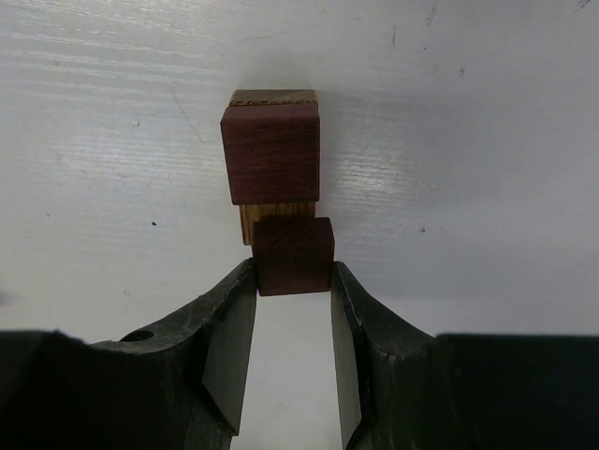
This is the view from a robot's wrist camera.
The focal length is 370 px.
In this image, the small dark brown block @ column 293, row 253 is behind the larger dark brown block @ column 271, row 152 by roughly 2 cm.
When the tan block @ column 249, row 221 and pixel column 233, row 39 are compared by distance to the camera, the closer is pixel column 233, row 39.
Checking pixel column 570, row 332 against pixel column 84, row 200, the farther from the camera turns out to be pixel column 570, row 332.
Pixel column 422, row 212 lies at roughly 17 cm from the camera.
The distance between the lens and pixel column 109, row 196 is 15 cm.
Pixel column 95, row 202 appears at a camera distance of 15 cm.
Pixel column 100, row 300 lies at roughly 18 cm from the camera.
